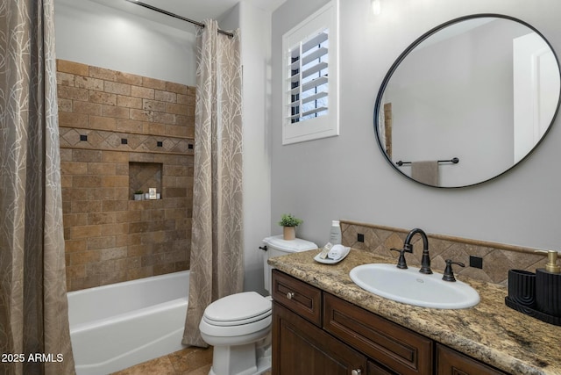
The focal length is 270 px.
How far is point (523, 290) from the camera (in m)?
0.848
